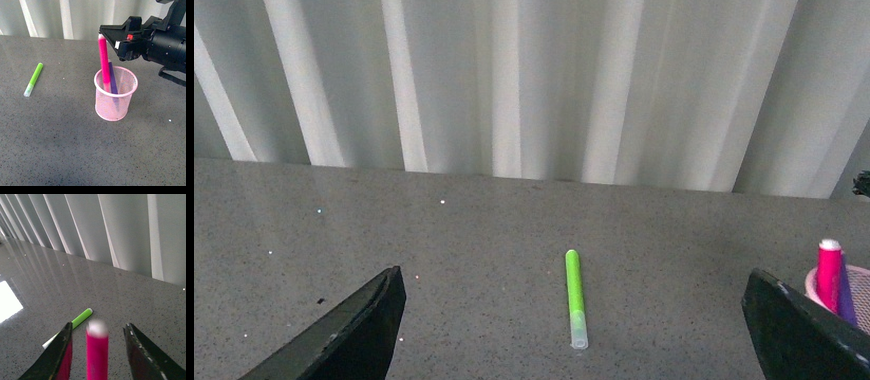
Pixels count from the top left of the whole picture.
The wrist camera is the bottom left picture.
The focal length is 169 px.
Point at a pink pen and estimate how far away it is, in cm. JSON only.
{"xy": [97, 357], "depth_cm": 10.6}
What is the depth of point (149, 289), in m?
0.408
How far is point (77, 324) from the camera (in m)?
0.373
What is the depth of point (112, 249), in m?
0.506
